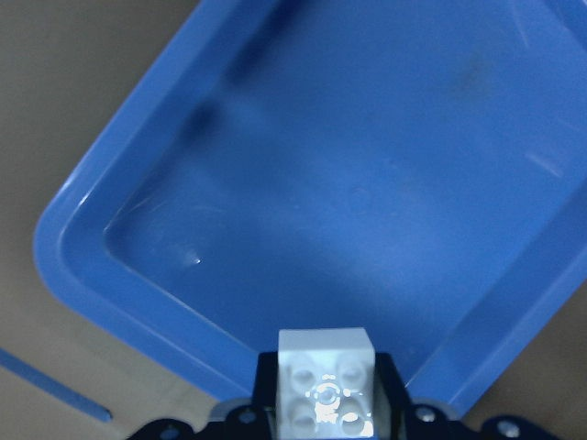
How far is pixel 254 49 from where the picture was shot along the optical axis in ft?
0.72

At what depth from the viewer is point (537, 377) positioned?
0.947 feet

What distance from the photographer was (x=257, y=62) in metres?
0.22

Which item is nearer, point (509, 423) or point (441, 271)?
point (509, 423)

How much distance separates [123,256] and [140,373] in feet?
0.24

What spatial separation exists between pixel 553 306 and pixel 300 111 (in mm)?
171

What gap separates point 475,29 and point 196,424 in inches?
11.12

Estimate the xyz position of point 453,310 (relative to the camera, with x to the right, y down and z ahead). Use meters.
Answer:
(0.099, 0.055, 0.267)

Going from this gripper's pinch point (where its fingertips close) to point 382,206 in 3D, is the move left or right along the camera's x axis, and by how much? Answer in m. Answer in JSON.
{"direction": "right", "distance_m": 0.038}

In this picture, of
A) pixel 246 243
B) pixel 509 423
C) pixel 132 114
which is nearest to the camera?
pixel 509 423

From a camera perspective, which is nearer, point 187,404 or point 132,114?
point 132,114

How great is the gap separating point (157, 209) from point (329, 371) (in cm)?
14.0

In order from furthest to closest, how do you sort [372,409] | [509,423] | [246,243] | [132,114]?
[246,243] > [132,114] > [372,409] > [509,423]

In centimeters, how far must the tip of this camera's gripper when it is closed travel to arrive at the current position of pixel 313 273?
9.5

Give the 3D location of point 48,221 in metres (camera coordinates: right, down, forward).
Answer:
(-0.117, 0.000, 0.201)

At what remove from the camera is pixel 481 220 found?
25.6cm

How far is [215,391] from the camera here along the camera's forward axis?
0.25 m

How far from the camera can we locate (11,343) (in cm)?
23.9

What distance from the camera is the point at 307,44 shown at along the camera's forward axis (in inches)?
8.75

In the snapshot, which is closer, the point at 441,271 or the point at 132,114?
the point at 132,114

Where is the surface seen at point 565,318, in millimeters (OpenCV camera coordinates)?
(179, 64, 281)

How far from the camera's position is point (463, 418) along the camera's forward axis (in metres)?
0.29

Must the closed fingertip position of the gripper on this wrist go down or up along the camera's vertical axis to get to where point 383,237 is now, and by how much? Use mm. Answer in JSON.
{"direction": "up", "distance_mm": 48}

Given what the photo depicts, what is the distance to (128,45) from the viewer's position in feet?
0.69

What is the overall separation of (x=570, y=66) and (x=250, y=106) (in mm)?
183

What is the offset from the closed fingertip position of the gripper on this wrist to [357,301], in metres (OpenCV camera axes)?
(0.025, -0.009, 0.098)
